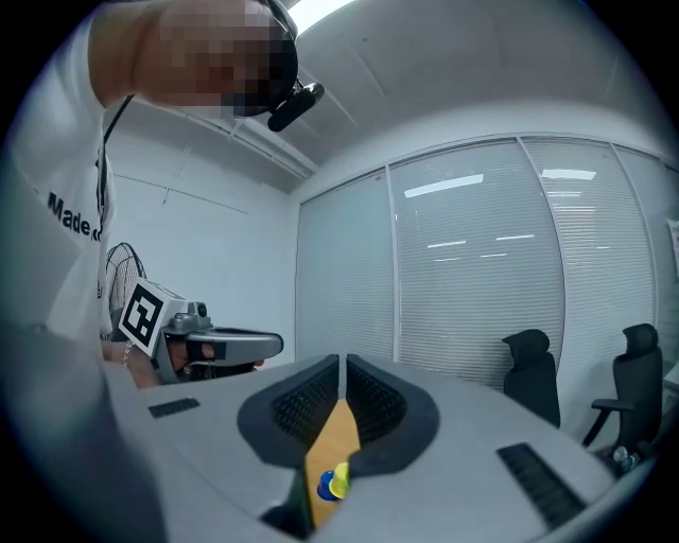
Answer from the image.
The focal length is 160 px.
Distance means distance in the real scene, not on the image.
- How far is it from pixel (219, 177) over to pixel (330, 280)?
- It's about 5.1 feet.
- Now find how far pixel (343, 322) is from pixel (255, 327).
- Roughly 2.9 feet.
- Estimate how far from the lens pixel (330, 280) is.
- It's roughly 4.6 feet from the lens.
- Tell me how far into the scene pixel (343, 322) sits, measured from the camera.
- Around 4.2 feet.
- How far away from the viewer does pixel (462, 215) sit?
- It's 2.7 feet away.
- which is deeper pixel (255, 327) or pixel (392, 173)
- Pixel (255, 327) is more distant.
